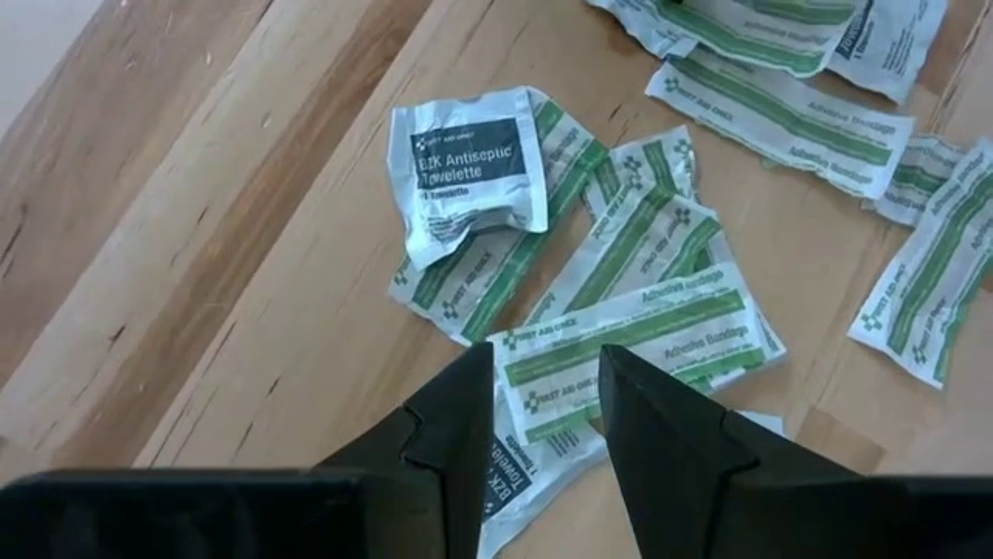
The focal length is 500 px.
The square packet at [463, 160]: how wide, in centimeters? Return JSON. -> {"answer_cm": 4.9}
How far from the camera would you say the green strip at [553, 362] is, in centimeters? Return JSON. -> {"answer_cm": 16.0}
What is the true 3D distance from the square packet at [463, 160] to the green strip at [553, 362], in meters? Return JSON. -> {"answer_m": 0.071}
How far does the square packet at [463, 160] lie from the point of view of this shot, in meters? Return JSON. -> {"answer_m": 0.164}
